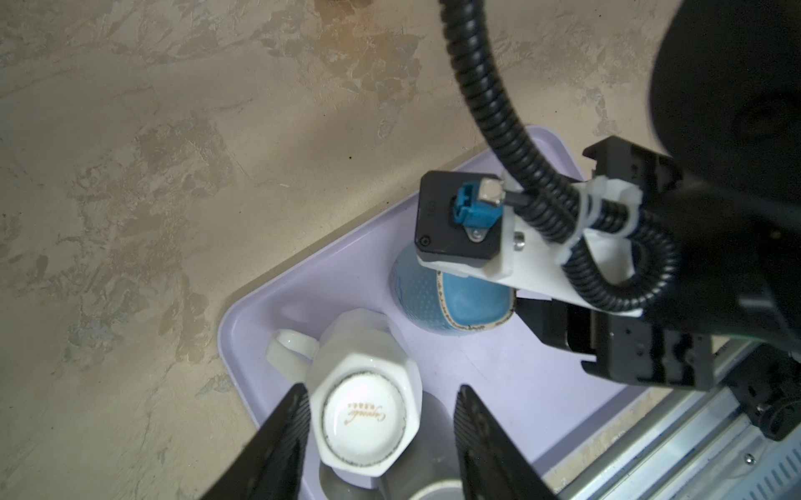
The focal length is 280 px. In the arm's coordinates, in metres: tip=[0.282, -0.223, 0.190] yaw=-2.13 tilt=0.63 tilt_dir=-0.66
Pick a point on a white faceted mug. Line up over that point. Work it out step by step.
White faceted mug: at (363, 415)
Going straight down, the gripper lands at: (379, 360)
Error right in the image ≈ -0.008 m
Error up in the image ≈ -0.026 m
Image right, in the arm's axes = (cos(yaw), sin(yaw)) = (cos(-2.13), sin(-2.13)) = (-0.531, -0.848)
Image up, in the arm's axes = (-sin(yaw), cos(yaw)) = (0.848, -0.531)
Move = error right · image right + error up · image up = -0.008 · (-0.531, -0.848) + (-0.026) · (0.848, -0.531) = (-0.018, 0.021) m
Target = tip + move = (0.282, -0.223) + (-0.018, 0.021) = (0.264, -0.202) m
Length of the move = √((-0.018)² + 0.021²) = 0.028 m
Lined up to begin with (within 0.02 m)? 0.028 ≥ 0.02, so no
